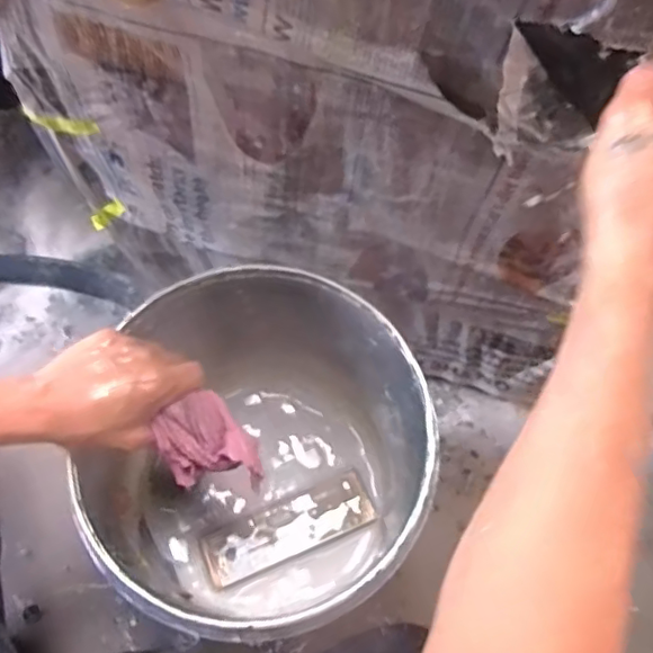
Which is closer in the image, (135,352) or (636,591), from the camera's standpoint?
(135,352)

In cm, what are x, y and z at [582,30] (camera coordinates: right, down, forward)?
(16.3, -18.8, 40.0)

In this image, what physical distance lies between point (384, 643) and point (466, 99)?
43.2 cm

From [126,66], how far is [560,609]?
0.509m

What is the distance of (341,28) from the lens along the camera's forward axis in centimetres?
44.4

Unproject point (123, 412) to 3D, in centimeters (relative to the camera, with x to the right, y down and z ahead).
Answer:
(-15.9, 6.7, 49.2)

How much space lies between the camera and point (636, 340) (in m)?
0.295

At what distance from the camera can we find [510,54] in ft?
1.379

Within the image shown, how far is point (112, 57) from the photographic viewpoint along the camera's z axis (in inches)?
20.84

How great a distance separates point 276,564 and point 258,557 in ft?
0.072

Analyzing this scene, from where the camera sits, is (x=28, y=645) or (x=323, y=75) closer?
(x=323, y=75)

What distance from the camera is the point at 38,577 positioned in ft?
2.574

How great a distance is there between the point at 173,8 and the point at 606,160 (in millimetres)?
334

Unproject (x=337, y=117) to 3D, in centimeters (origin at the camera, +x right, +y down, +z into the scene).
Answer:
(0.9, -17.4, 52.4)

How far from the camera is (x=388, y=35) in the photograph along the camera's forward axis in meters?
0.444

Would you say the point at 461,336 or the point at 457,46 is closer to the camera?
the point at 457,46

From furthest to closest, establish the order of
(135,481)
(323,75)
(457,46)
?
1. (135,481)
2. (323,75)
3. (457,46)

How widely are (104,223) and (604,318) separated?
632 millimetres

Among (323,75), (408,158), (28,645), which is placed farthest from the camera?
(28,645)

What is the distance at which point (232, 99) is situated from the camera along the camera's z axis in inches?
21.05

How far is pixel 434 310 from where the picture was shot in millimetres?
741

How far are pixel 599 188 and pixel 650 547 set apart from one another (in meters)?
0.656

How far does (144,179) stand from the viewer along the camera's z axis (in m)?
0.662
